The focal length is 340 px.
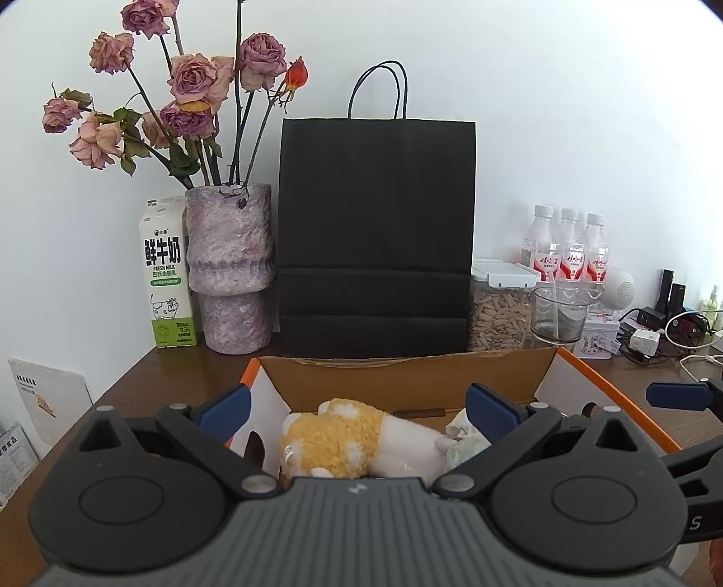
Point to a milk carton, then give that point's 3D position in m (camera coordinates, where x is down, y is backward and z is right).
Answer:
(167, 276), at (-0.040, -0.450, -0.288)

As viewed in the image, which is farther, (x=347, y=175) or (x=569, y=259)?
(x=569, y=259)

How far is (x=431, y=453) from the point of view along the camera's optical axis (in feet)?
0.740

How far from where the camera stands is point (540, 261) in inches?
19.07

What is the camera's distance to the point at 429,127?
383 millimetres

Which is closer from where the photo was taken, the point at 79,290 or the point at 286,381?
the point at 286,381

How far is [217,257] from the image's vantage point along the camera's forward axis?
0.412m

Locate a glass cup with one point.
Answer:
(561, 316)

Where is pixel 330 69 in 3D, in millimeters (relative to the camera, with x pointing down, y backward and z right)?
(-378, -450, -45)

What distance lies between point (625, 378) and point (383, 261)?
0.407 meters

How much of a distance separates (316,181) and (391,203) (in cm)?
9.9

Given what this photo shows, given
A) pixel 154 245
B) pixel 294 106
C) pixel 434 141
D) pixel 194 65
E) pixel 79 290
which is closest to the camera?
pixel 194 65

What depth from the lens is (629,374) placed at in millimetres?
390

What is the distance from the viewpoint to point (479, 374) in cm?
33.3

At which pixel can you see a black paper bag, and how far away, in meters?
[375,235], 0.425 meters

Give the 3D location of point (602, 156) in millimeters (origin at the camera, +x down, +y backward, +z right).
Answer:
(-284, -482, 472)

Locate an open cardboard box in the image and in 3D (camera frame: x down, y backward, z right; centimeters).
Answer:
[407,375], at (7.2, -32.6, 4.8)

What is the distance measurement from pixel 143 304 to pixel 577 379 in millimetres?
709

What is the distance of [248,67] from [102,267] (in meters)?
0.506

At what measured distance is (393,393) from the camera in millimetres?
332

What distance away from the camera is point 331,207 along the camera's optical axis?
0.417 metres
